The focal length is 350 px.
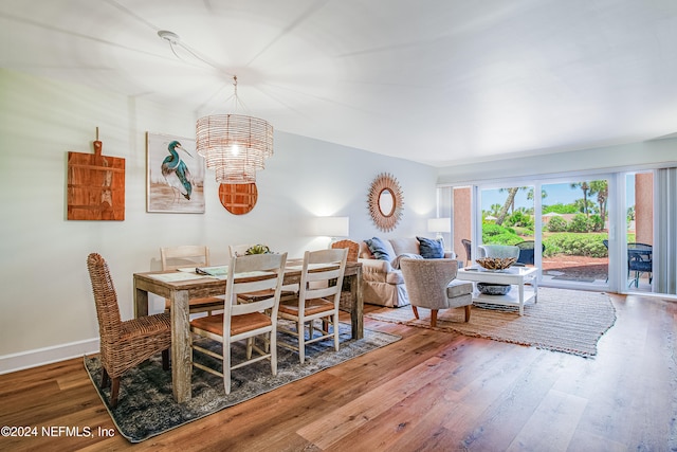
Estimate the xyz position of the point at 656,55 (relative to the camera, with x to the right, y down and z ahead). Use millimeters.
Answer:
(2419, -1296, 2684)

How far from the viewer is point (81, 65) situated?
2.77 m

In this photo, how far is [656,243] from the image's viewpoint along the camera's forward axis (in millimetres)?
5340

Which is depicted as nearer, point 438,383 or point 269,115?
point 438,383

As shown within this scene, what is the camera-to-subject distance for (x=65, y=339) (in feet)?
10.2

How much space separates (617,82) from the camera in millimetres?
3191

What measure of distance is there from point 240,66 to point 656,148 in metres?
6.10

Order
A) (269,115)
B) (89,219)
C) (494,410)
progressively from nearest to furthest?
(494,410) < (89,219) < (269,115)

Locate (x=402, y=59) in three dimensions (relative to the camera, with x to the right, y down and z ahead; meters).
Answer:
(0.50, -1.29, 2.74)

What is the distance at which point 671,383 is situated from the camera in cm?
246

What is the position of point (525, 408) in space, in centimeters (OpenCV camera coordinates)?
(115, 112, 217)

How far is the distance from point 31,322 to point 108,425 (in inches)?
63.0

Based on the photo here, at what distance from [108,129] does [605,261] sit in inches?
287

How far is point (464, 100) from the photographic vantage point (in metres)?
3.63

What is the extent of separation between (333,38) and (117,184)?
2.46 metres

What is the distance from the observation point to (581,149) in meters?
5.97

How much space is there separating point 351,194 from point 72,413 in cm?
444

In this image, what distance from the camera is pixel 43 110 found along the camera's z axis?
3.02m

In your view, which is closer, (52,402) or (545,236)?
(52,402)

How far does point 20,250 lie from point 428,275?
370 cm

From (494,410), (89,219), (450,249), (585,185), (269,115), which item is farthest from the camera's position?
(450,249)

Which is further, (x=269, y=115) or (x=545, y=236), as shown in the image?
(x=545, y=236)

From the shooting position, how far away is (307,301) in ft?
10.6
